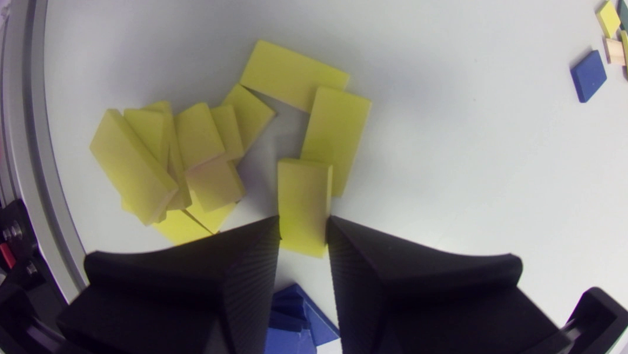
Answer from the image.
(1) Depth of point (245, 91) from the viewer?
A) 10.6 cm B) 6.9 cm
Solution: A)
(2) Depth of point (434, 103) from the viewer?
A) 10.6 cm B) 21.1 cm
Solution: A)
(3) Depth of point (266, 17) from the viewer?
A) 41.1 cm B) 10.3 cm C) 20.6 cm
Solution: B)
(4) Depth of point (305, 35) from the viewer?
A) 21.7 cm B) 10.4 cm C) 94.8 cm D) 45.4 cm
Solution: B)
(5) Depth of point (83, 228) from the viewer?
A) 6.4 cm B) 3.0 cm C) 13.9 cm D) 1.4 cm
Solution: C)
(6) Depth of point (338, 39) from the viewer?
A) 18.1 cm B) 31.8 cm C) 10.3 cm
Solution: C)
